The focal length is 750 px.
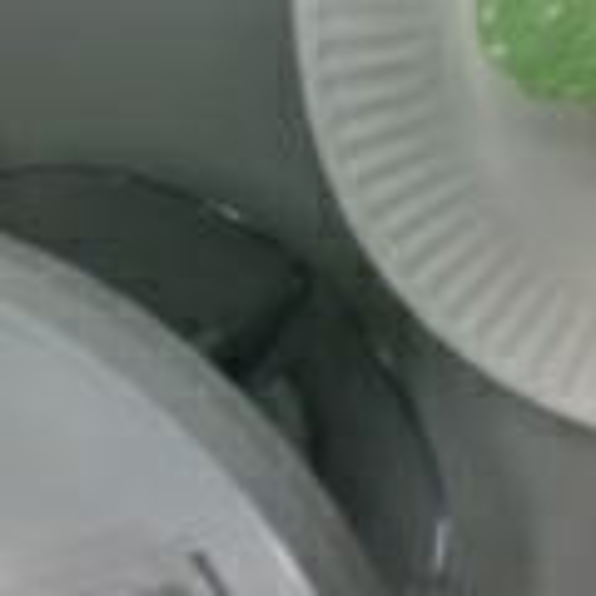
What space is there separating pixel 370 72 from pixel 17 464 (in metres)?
0.14

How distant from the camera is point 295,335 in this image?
0.770 feet

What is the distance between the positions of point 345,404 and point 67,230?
0.11 metres

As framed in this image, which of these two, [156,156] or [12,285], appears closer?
[12,285]

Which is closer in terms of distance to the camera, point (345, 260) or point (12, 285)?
point (12, 285)

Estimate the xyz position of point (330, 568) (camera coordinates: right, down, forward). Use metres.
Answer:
(0.002, 0.055, 0.167)

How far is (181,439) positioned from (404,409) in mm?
105

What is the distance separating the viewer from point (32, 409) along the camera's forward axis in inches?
7.30

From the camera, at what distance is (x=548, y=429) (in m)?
0.24

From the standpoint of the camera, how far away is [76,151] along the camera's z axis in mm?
254

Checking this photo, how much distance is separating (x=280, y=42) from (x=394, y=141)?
4.9 cm

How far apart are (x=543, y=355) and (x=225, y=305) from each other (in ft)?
0.31

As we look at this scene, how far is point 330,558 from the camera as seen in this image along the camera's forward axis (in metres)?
0.17

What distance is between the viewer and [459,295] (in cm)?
21.2

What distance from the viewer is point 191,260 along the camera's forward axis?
0.772 feet

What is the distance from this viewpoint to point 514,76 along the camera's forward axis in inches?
7.32

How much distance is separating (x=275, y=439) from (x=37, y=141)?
14.8 centimetres

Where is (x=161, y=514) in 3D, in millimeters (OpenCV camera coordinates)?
(-39, 46, 182)

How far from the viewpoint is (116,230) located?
0.25 metres

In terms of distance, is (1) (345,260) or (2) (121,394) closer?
(2) (121,394)

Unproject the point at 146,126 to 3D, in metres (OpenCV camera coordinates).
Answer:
(-0.057, -0.063, 0.245)
